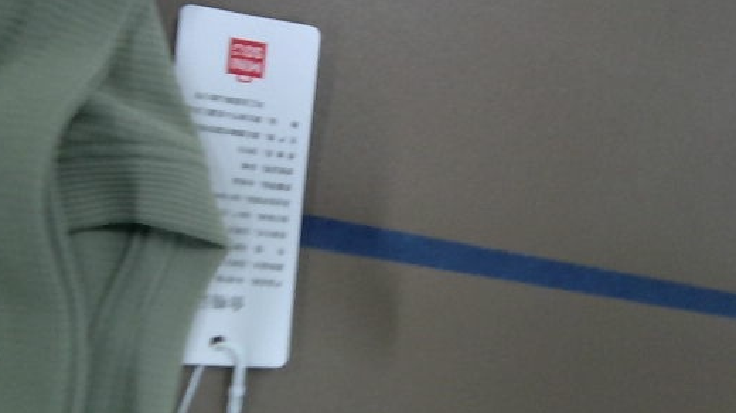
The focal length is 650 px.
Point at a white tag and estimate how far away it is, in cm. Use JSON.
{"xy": [248, 67], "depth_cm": 19.1}
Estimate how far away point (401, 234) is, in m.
0.208
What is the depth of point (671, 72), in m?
0.255
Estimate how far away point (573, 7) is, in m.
0.239
